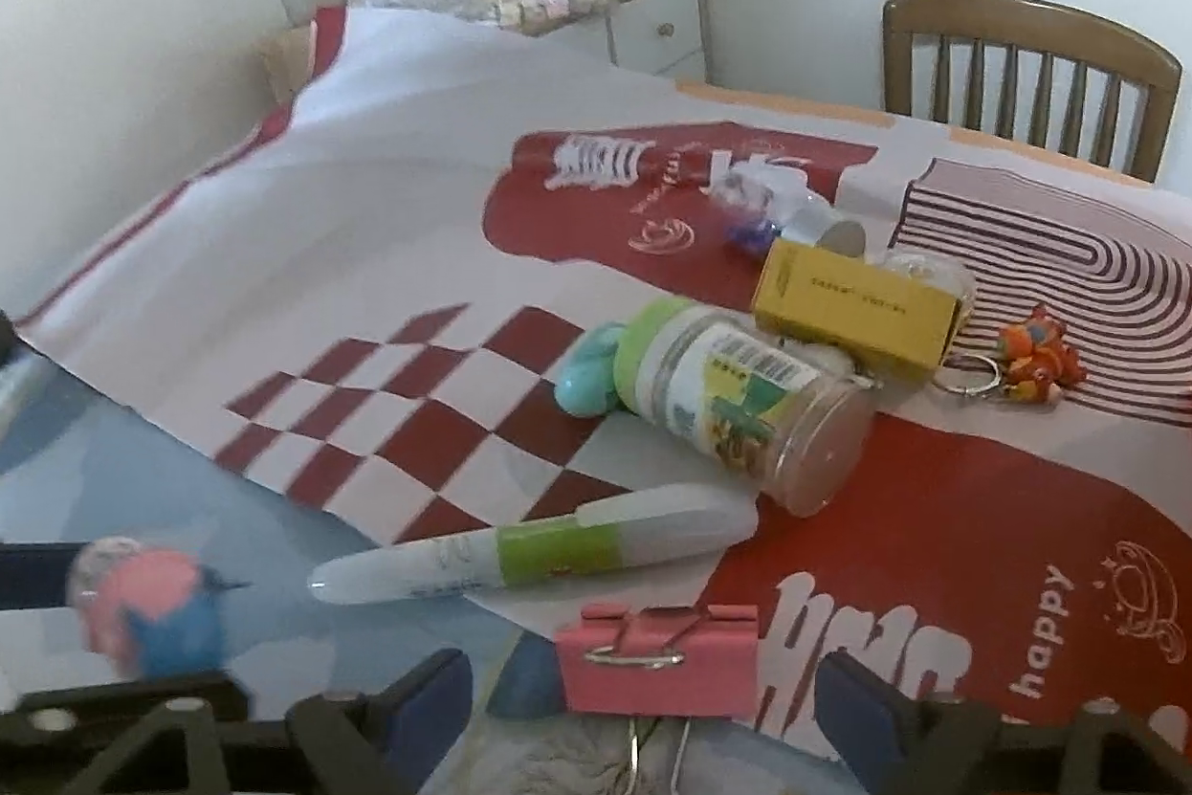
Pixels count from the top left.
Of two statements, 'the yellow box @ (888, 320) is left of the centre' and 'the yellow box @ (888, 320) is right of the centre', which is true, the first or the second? the second
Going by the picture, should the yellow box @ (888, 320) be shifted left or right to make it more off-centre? right
